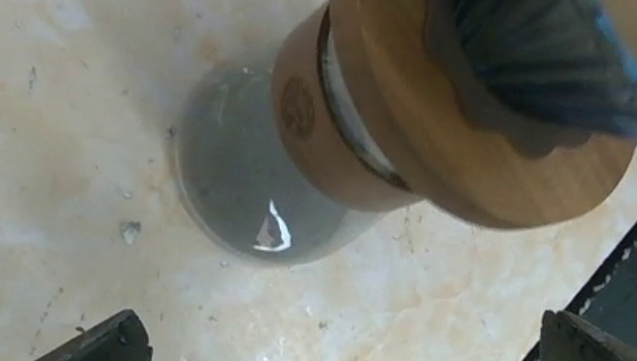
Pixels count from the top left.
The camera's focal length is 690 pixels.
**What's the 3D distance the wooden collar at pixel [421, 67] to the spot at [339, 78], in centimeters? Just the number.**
3.0

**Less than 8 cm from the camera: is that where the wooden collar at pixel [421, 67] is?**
no

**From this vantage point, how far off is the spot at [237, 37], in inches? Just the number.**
11.9

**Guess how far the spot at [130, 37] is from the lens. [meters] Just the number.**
0.279

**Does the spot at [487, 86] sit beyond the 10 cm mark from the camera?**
yes

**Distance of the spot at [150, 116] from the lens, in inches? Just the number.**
10.8

